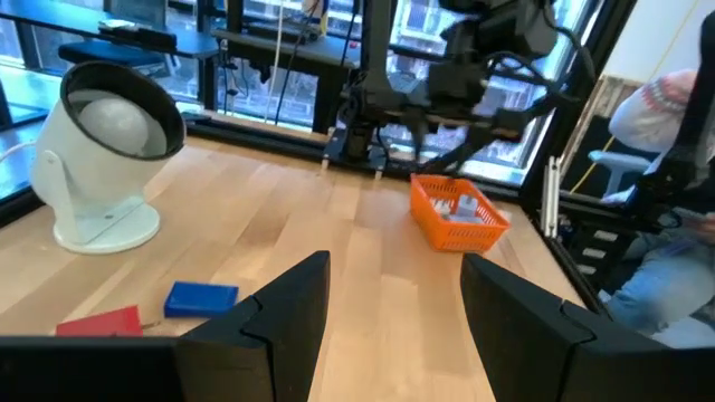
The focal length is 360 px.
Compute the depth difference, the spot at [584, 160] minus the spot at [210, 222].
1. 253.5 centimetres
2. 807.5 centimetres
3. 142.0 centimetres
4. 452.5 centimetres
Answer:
1
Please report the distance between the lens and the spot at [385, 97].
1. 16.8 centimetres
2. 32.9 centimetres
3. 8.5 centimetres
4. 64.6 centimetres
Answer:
4
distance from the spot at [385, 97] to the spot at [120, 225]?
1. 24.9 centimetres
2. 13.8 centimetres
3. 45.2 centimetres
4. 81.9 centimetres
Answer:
3
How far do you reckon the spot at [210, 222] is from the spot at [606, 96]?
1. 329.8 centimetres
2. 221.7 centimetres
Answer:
1
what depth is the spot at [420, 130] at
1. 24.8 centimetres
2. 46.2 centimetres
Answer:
2
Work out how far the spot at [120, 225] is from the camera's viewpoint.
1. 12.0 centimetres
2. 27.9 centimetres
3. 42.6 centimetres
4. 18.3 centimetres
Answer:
3
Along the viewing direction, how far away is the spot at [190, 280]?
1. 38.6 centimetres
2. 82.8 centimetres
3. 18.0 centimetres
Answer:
1
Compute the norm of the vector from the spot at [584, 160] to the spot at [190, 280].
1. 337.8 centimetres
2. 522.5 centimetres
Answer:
1
